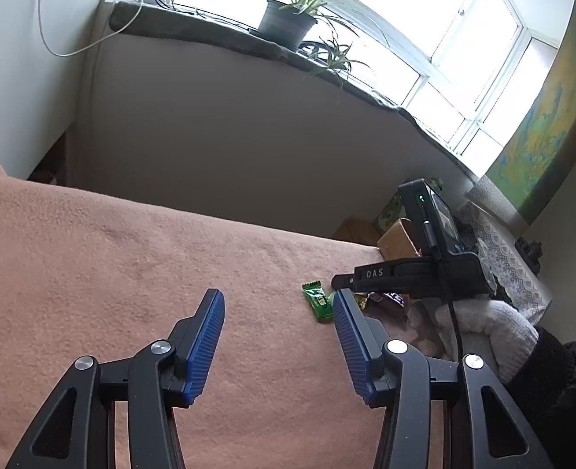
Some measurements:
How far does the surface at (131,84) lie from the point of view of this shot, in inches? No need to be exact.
Around 19 inches.

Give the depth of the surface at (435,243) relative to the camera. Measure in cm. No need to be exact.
Approximately 20 centimetres.

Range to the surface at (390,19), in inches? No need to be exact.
It's about 45 inches away.

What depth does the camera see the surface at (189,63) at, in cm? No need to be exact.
50 centimetres.

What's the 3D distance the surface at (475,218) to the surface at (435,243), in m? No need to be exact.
Estimated: 1.27 metres.

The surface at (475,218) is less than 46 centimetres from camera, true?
No.

